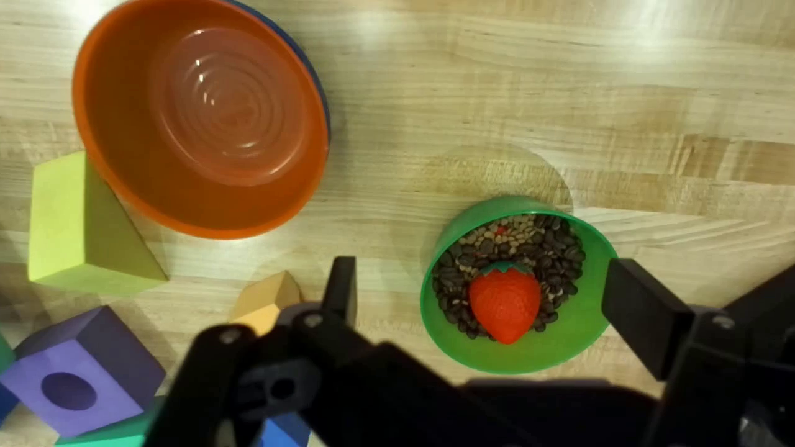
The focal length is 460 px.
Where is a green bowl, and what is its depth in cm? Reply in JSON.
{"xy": [545, 349], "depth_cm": 30.3}
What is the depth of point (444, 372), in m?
0.36
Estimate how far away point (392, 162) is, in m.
0.28
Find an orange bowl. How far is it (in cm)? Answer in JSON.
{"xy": [200, 115], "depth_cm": 26.2}
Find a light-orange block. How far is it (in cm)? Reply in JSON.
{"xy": [269, 295], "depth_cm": 29.7}
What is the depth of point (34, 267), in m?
0.26
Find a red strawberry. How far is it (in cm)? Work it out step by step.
Position in the image: (504, 292)
Opposite edges: (481, 323), (533, 276)
Span in pixels = √((533 − 481)² + (323 − 276)²) = 70 px
Physical span ≈ 4.3 cm
Distance = focal length × physical span / span in pixels = 460 × 4.3 / 70 = 28.3 cm
